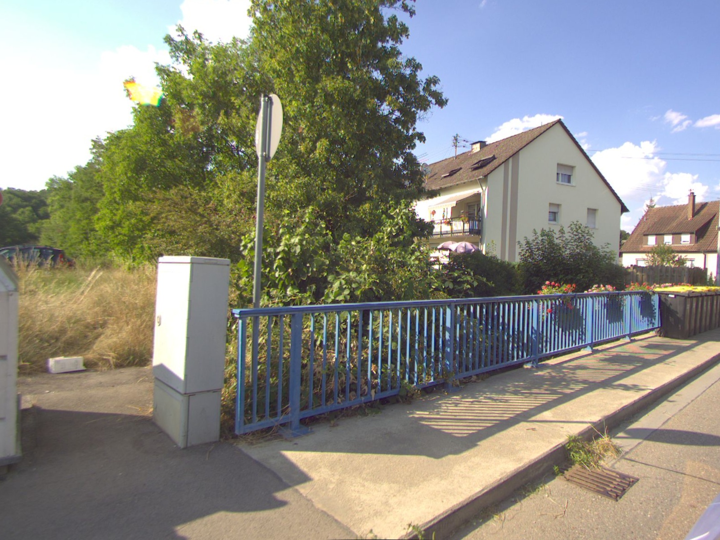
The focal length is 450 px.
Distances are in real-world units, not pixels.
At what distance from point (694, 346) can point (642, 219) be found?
5362cm

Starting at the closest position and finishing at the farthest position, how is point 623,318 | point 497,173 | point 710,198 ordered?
point 623,318 → point 497,173 → point 710,198

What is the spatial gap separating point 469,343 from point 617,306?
9206 mm

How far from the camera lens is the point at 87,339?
6858 mm

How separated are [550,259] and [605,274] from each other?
2.39 meters

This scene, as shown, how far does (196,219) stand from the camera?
10614 mm

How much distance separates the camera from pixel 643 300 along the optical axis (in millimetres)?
9506

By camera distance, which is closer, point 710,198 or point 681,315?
point 681,315

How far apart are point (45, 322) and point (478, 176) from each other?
24021 mm

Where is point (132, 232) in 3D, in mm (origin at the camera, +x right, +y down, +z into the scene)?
(-8433, -1327, 16992)

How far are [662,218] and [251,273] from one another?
58.0m

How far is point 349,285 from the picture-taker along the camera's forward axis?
17.0ft

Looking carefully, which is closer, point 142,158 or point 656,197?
point 142,158

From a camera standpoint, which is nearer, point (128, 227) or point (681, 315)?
point (681, 315)

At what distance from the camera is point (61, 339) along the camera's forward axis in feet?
21.3

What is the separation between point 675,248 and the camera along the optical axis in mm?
43661

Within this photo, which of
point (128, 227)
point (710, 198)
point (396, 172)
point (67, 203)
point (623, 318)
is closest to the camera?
point (623, 318)

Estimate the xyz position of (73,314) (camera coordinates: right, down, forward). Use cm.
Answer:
(-455, 68, 735)

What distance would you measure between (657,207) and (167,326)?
62530 millimetres

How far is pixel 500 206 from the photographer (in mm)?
27081

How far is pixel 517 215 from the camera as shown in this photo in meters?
27.6

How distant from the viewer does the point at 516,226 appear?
90.6 ft

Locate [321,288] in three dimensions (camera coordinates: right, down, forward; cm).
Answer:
(-47, 23, 564)
